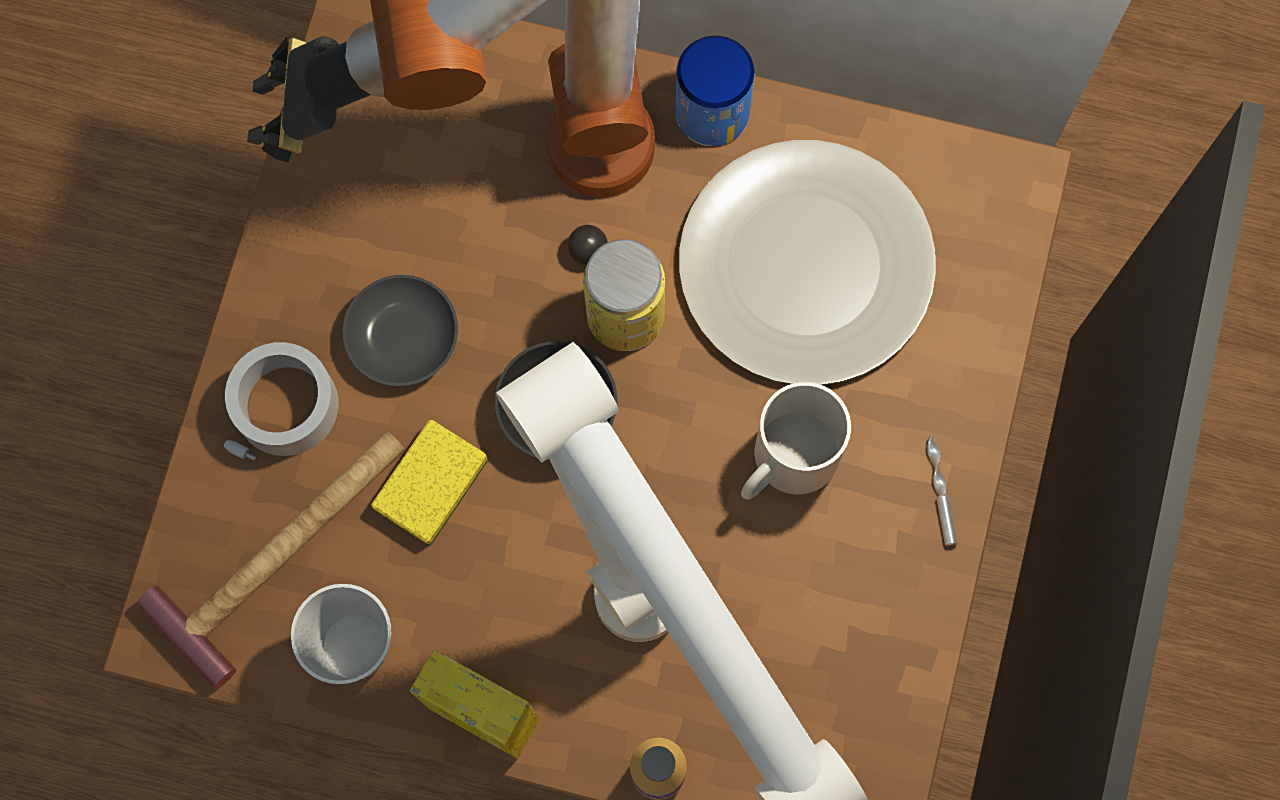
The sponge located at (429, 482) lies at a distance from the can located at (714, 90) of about 0.46 metres.
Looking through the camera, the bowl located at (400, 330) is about 2.03 metres away.
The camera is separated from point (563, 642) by 1.96 metres.
